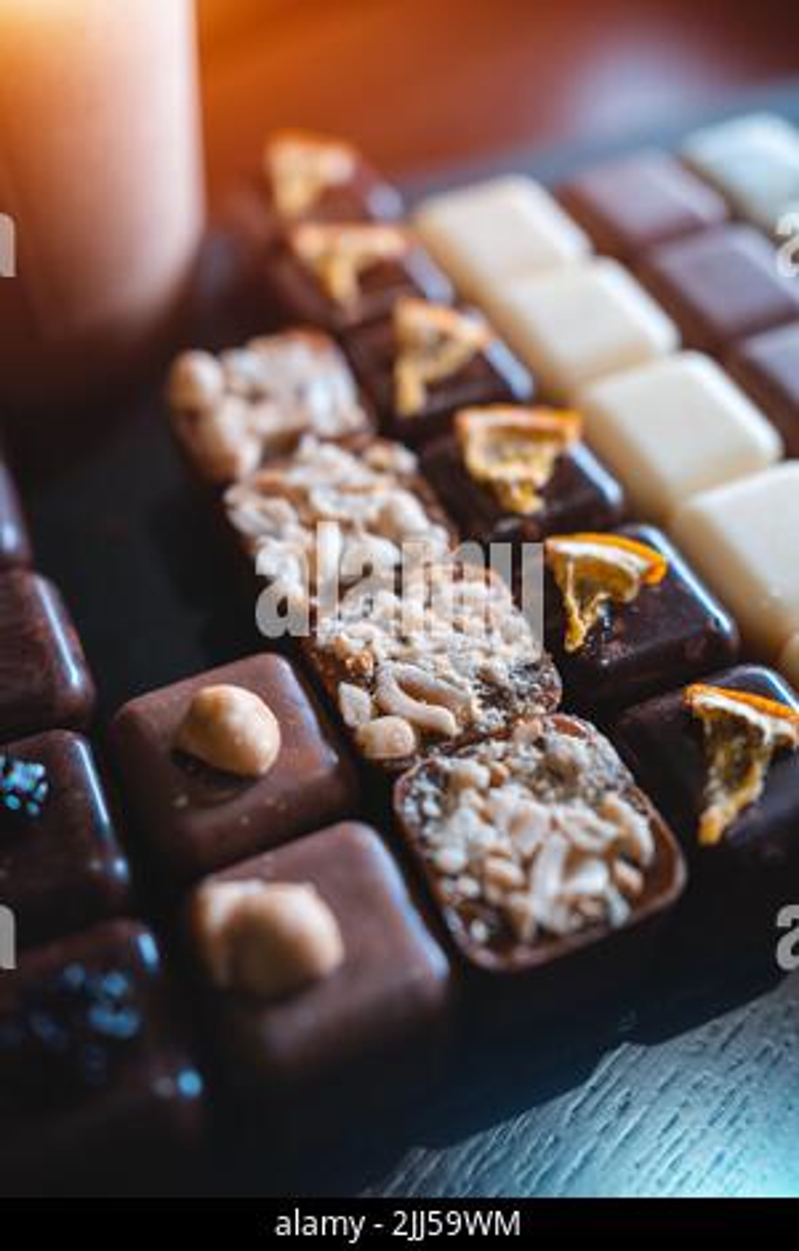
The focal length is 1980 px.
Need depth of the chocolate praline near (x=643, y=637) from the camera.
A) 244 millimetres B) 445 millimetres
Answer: A
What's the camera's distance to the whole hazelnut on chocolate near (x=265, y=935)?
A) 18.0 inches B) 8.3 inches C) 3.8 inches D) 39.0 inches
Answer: B
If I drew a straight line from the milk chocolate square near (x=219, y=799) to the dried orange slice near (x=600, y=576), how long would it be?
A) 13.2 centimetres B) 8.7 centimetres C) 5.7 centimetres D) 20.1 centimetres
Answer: C
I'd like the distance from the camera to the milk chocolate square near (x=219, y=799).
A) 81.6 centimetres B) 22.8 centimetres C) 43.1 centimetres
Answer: B
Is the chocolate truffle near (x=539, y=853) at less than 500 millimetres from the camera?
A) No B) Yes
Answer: B
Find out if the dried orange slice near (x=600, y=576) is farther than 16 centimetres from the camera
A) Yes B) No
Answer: A
